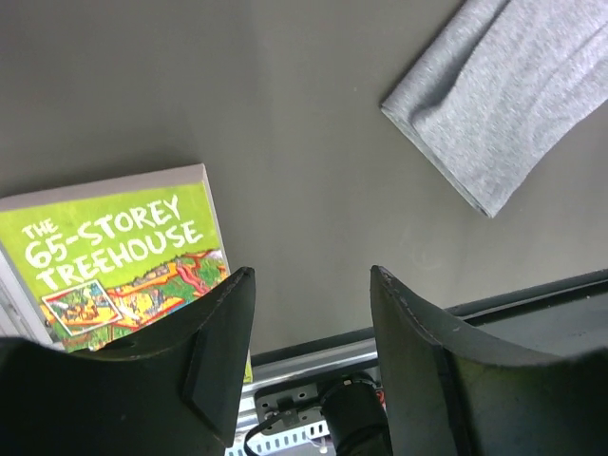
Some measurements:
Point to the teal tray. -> I can't spot any teal tray.
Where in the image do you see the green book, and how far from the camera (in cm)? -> (104,247), 24.4 centimeters
